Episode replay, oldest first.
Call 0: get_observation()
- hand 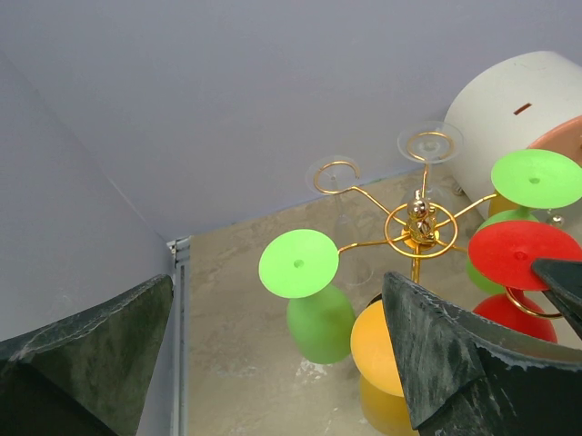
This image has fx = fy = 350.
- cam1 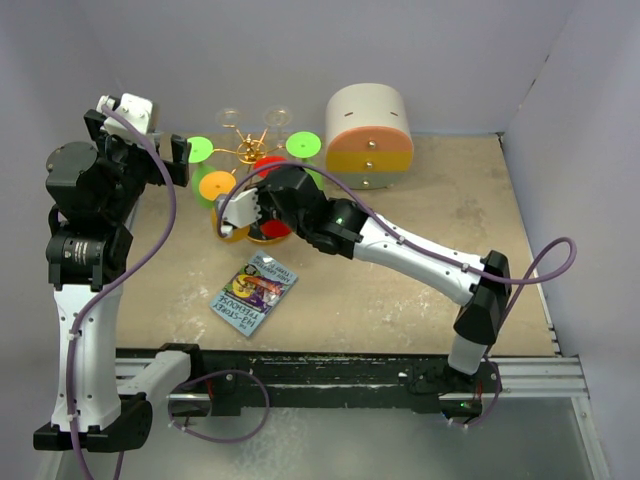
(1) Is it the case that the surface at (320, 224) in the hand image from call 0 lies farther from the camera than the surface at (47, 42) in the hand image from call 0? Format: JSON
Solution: {"value": true}
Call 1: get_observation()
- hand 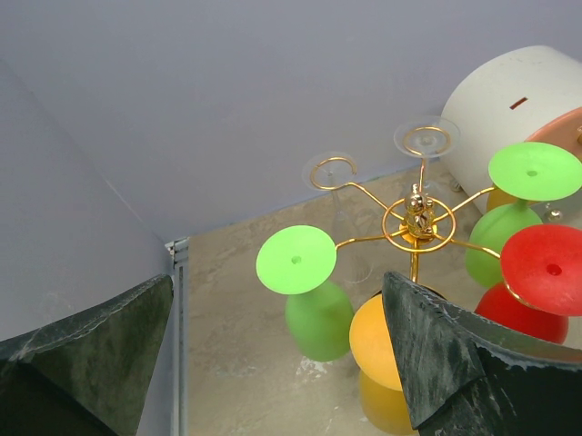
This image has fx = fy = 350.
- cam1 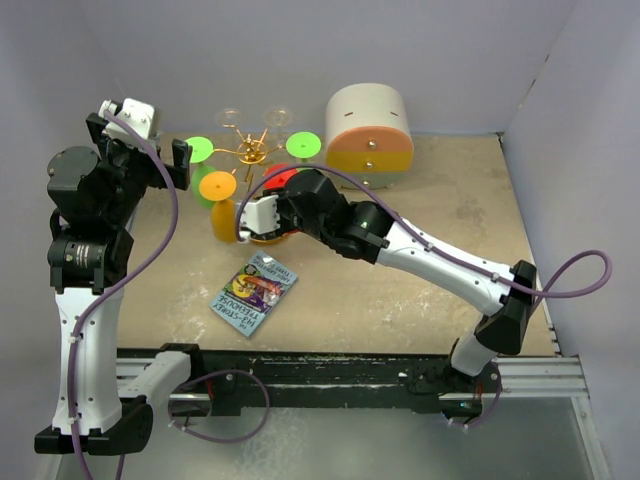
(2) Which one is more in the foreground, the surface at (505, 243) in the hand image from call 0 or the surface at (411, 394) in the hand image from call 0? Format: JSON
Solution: {"value": "surface at (411, 394) in the hand image from call 0"}
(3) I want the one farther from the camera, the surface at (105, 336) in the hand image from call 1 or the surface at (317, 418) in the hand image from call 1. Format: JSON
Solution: {"value": "surface at (317, 418) in the hand image from call 1"}
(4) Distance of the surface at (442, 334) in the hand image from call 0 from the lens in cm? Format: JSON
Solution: {"value_cm": 9.0}
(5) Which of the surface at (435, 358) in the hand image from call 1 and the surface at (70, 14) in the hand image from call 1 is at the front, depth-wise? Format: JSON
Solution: {"value": "surface at (435, 358) in the hand image from call 1"}
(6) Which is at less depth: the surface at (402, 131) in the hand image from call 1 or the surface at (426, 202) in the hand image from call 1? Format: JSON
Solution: {"value": "surface at (426, 202) in the hand image from call 1"}
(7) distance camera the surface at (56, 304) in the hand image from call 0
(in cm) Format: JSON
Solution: {"value_cm": 43.7}
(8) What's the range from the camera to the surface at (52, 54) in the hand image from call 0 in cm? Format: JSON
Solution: {"value_cm": 49.5}
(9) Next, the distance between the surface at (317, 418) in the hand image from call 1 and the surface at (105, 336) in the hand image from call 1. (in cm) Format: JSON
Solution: {"value_cm": 50.0}
